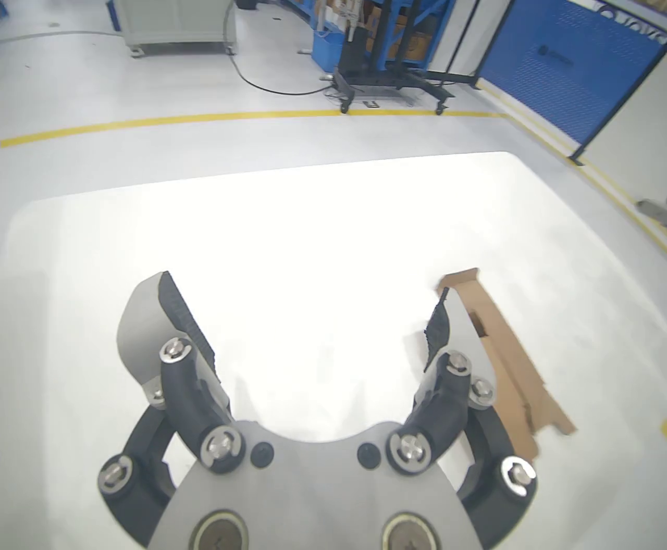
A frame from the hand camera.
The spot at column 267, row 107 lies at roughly 69 in from the camera.
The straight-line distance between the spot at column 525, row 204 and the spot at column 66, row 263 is 31 in.
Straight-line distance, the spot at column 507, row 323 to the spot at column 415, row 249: 6 in.
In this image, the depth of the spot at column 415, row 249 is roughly 15 in.
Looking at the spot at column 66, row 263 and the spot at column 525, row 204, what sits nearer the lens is the spot at column 66, row 263.
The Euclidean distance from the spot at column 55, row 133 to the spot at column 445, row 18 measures 127 in.
